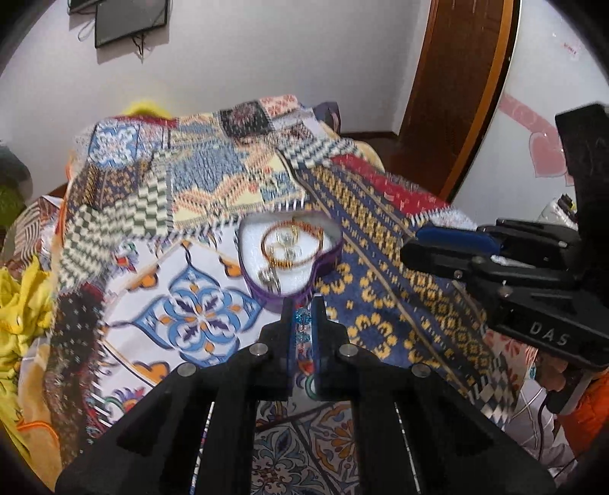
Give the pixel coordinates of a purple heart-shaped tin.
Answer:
(327, 262)

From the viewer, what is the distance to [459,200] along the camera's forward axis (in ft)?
3.50

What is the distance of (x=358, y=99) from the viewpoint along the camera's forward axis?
156.7 centimetres

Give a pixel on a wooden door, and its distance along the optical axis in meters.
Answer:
(456,88), 1.195 meters

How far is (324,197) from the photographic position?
29.9cm

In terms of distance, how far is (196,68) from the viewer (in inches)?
35.57

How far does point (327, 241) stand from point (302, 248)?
0.081 ft

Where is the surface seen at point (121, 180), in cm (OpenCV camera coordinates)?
(-37.5, -13.3, 35.6)

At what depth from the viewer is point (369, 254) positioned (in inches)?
9.37

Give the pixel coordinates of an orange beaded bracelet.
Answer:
(290, 243)

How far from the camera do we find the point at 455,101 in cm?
126.1

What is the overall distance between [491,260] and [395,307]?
4.72 inches

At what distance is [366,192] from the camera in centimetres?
30.8

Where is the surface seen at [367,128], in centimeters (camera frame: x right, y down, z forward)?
(55.1, -104.3, 184.6)

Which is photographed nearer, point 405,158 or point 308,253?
point 308,253

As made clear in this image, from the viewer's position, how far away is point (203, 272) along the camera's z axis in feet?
0.70

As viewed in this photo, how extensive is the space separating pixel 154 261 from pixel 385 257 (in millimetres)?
236

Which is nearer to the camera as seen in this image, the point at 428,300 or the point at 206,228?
the point at 428,300

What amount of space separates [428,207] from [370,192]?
0.09m

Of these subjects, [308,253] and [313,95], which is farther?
[313,95]
